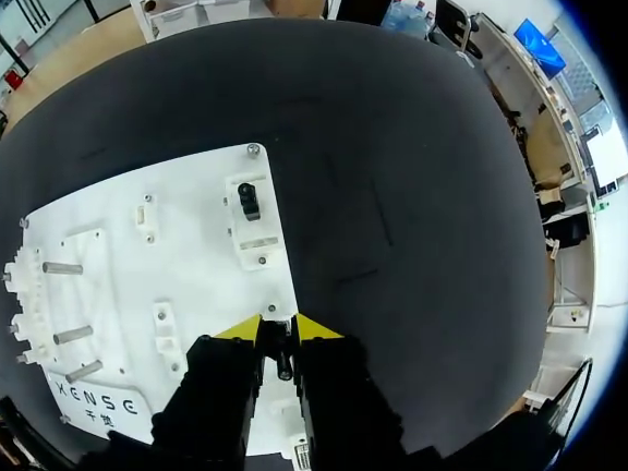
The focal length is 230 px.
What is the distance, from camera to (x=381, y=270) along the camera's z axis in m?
0.172

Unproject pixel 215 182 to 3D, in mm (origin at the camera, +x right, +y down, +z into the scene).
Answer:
(-69, -38, 151)

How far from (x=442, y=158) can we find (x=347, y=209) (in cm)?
13.1

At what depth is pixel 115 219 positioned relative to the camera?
5.09 inches

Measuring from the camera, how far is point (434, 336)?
6.84 inches

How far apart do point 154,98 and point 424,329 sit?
0.332 m

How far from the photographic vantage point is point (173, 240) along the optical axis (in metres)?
0.138

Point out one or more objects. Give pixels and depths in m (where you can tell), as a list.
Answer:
- small dark plug (280,359)
- white holder (250,202): 0.113 m
- white board (192,264): 0.138 m

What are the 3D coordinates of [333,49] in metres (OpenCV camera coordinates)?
(0.030, -0.219, 0.207)

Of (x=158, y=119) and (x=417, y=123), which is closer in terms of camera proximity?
(x=158, y=119)

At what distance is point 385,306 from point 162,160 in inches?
8.35

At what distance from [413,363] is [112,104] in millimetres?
395

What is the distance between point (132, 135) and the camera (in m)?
0.147

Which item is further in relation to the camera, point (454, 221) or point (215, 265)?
point (454, 221)

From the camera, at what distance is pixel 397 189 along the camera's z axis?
186 mm

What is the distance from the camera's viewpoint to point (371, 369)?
15.8 cm

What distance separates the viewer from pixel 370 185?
18.1 cm

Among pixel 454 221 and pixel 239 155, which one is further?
pixel 454 221
